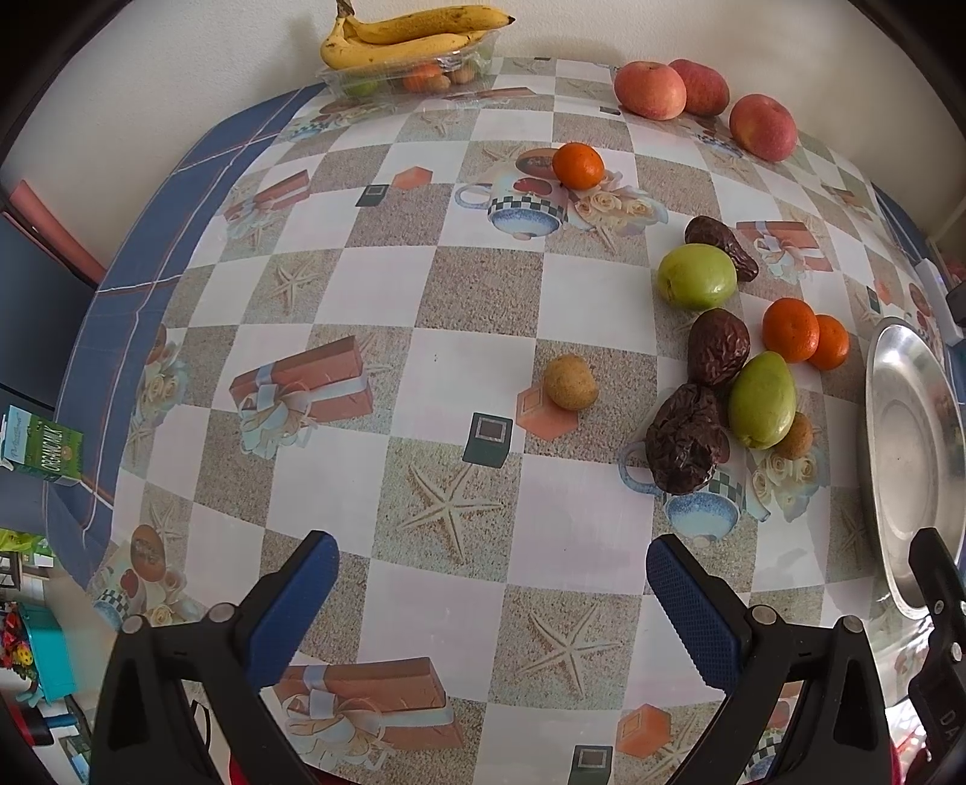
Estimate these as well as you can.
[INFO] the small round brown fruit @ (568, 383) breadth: 0.022 m
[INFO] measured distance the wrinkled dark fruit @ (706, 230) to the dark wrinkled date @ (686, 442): 0.138 m
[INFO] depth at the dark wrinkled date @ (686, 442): 0.140 m
